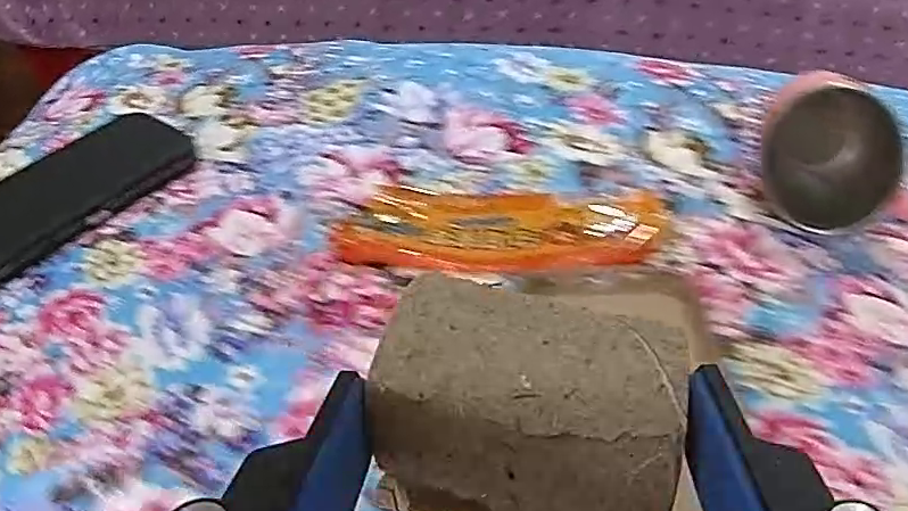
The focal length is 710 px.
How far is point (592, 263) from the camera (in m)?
0.309
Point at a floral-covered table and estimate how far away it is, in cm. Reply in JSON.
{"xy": [71, 400], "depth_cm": 22.8}
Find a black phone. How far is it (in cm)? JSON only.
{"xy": [71, 195], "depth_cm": 32.0}
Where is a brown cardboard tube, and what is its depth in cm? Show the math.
Position in the image: (537, 405)
Endpoints: (369, 391), (681, 460)
Apparent size = sqrt((681 - 369)^2 + (460 - 391)^2) = 320 px
Physical size: about 5.3 cm
Distance from the camera = focal length * physical size / apparent size = 710 * 5.3 / 320 = 11.8 cm
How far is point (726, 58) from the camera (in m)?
1.013
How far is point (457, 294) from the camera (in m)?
0.127
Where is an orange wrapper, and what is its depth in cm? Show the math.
Position in the image: (509, 229)
Endpoints: (336, 228), (667, 235)
Apparent size = sqrt((667 - 336)^2 + (235 - 228)^2) = 331 px
Physical size: about 15.6 cm
Distance from the camera = focal length * physical size / apparent size = 710 * 15.6 / 331 = 33.5 cm
